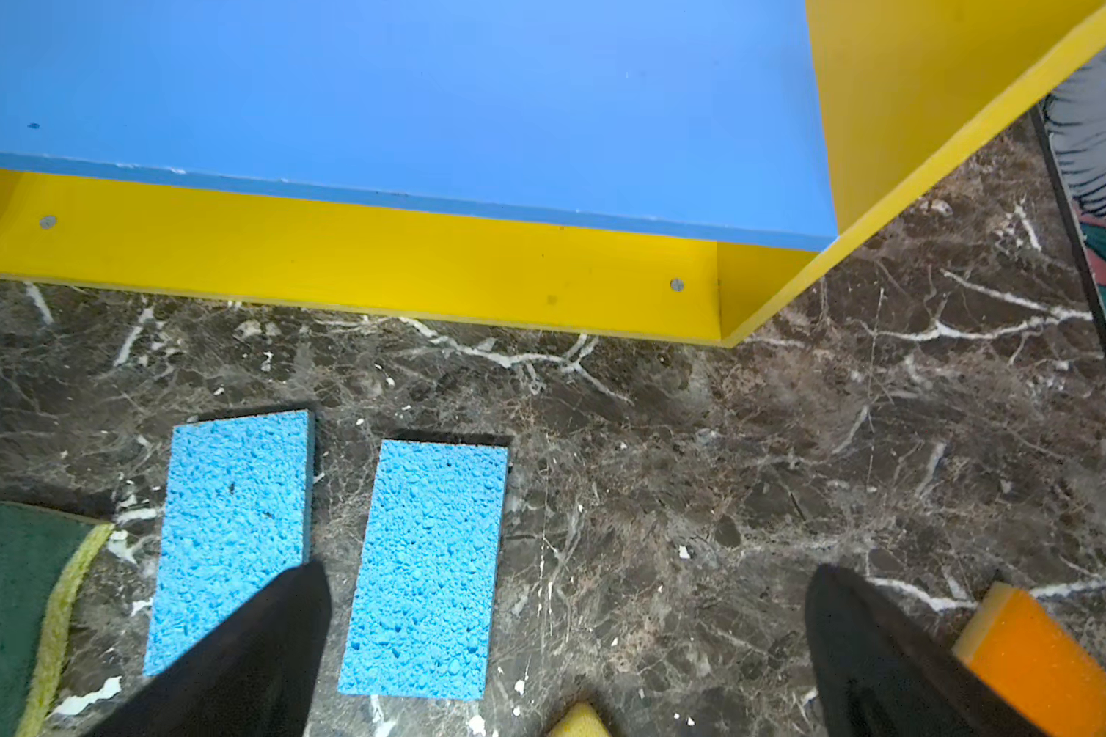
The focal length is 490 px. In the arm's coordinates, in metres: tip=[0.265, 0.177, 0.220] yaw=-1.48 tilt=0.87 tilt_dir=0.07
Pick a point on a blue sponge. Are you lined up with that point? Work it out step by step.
Blue sponge: at (420, 620)
Where the gripper would land if lowered straight down: (548, 556)
Error right in the image ≈ -0.069 m
Error up in the image ≈ -0.029 m
Image right, in the arm's axes = (cos(yaw), sin(yaw)) = (cos(-1.48), sin(-1.48)) = (0.091, -0.996)
Image up, in the arm's axes = (-sin(yaw), cos(yaw)) = (0.996, 0.091)
Move = error right · image right + error up · image up = -0.069 · (0.091, -0.996) + (-0.029) · (0.996, 0.091) = (-0.035, 0.066) m
Target = tip + move = (0.265, 0.177) + (-0.035, 0.066) = (0.230, 0.243) m
Distance to move = √((-0.035)² + 0.066²) = 0.075 m
Lined up (within 0.02 m)? 0.075 ≥ 0.02, so no
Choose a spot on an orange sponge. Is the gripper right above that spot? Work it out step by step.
Orange sponge: at (1017, 650)
Where the gripper would land if lowered straight down: (548, 556)
Error right in the image ≈ 0.264 m
Error up in the image ≈ -0.046 m
Image right, in the arm's axes = (cos(yaw), sin(yaw)) = (cos(-1.48), sin(-1.48)) = (0.091, -0.996)
Image up, in the arm's axes = (-sin(yaw), cos(yaw)) = (0.996, 0.091)
Move = error right · image right + error up · image up = 0.264 · (0.091, -0.996) + (-0.046) · (0.996, 0.091) = (-0.022, -0.267) m
Target = tip + move = (0.265, 0.177) + (-0.022, -0.267) = (0.243, -0.090) m
Distance to move = √((-0.022)² + (-0.267)²) = 0.268 m
Lined up (within 0.02 m)? 0.268 ≥ 0.02, so no
